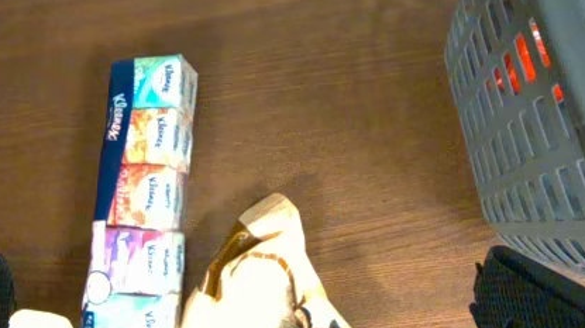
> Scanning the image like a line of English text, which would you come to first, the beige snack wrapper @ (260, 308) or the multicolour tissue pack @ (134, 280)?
the multicolour tissue pack
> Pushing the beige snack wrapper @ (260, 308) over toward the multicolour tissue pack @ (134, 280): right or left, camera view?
left
